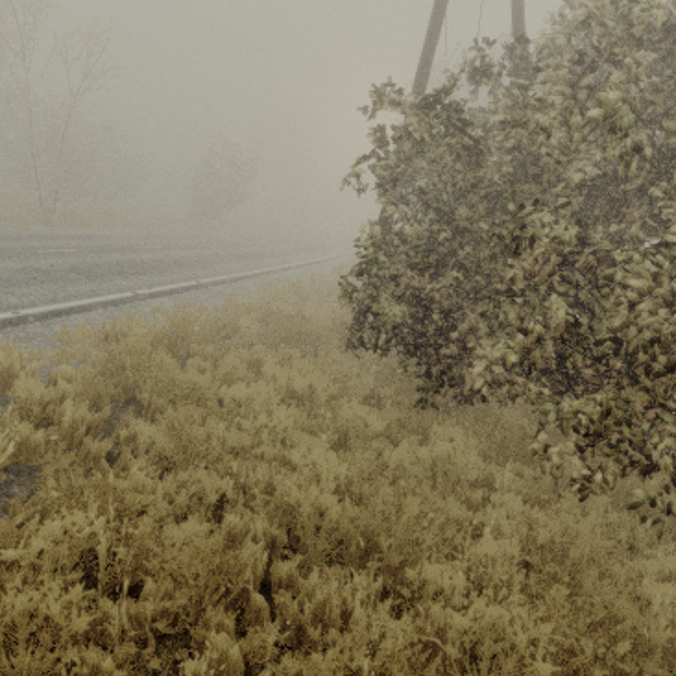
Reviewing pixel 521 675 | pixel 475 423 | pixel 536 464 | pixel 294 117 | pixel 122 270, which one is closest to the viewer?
pixel 521 675

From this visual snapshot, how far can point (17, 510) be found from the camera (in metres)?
4.52

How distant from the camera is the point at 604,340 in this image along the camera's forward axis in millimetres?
4745

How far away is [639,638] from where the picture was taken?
4013mm

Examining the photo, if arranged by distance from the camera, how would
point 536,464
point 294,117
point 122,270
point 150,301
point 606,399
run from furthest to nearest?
point 294,117 → point 122,270 → point 150,301 → point 536,464 → point 606,399

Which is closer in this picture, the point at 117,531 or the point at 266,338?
the point at 117,531

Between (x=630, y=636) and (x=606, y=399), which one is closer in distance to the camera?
(x=630, y=636)

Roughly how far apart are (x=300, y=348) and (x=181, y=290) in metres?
4.94

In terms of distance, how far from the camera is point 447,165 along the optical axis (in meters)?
7.63

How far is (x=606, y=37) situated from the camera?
531cm

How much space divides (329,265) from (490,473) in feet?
78.4

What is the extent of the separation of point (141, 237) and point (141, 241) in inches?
69.7

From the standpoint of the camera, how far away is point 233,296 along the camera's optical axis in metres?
15.2

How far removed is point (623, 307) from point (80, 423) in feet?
16.2

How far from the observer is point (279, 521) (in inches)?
202

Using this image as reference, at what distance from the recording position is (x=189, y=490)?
17.8 feet

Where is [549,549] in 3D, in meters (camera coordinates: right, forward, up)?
(1.77, 4.88, -1.74)

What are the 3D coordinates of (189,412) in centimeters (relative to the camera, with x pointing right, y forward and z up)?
(-142, 592, -71)

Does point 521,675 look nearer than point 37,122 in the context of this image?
Yes

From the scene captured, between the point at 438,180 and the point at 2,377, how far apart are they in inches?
234

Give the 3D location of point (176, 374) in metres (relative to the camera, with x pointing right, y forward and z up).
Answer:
(-1.88, 7.22, -0.40)

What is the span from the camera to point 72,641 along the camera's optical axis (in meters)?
3.49

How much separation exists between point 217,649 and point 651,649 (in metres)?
2.98
